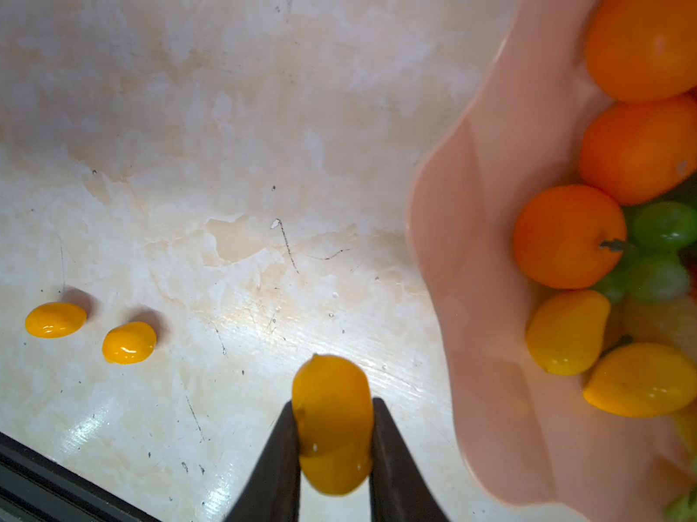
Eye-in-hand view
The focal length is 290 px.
camera range to the point at (283, 98) (centimeters): 17.8
nearer to lens (the point at (577, 348) / the point at (245, 135)): point at (577, 348)
closest between the point at (158, 26) and the peach-pink fruit bowl at (484, 227): peach-pink fruit bowl at (484, 227)
depth order the point at (599, 449) vs the point at (146, 465) - farther: point at (146, 465)
